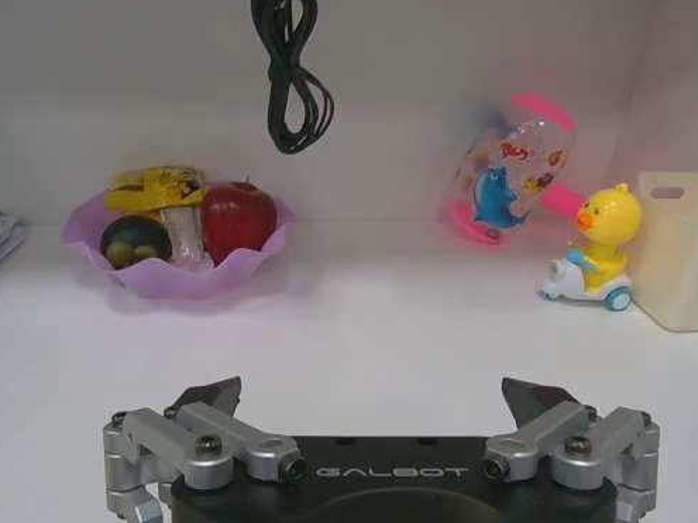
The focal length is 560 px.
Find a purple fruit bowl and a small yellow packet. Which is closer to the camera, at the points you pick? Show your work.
Purple fruit bowl: at (152, 278), depth ≈ 46.9 cm
Small yellow packet: at (137, 191), depth ≈ 53.0 cm
Compare the depths: 46.9 < 53.0
Answer: purple fruit bowl
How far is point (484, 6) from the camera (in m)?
0.597
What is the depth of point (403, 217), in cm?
69.8
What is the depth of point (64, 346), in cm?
43.8
